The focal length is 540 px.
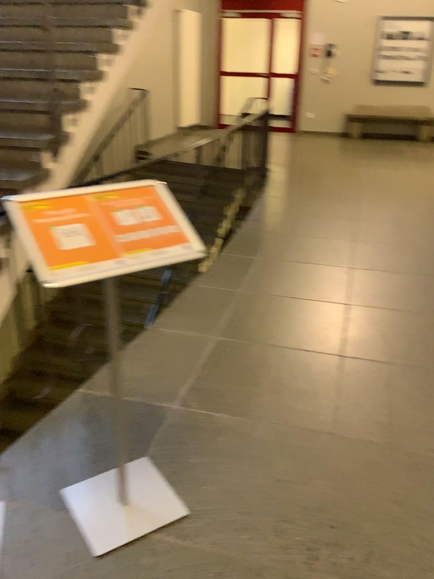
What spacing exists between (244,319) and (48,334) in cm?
117

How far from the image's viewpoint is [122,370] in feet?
8.63

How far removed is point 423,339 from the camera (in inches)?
118

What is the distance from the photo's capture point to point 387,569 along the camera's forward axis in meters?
1.64

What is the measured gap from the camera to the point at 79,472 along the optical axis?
1.98m

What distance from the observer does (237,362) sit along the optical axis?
8.98 ft

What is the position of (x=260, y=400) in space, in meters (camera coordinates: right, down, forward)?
(0.19, 0.50, 2.44)

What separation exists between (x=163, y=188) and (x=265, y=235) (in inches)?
121

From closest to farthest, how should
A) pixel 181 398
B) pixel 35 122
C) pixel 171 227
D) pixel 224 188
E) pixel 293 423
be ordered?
1. pixel 171 227
2. pixel 293 423
3. pixel 181 398
4. pixel 35 122
5. pixel 224 188

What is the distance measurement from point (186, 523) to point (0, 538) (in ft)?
1.92

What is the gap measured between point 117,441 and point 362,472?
0.95 m

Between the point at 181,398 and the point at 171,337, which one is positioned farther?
the point at 171,337

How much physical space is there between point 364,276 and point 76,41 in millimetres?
2611

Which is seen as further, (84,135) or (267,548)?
(84,135)

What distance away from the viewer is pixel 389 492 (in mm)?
1928

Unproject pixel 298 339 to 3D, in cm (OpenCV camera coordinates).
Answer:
(45, 28, 297)

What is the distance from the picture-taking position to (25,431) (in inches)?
85.7

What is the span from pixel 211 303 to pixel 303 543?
1.81 metres

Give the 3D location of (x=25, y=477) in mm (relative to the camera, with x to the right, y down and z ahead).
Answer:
(-688, 675, 1947)

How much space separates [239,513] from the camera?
6.00ft

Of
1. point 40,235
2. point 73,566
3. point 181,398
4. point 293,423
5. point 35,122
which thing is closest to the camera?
point 40,235

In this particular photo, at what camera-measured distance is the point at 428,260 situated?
13.8 ft

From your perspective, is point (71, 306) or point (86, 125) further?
point (86, 125)
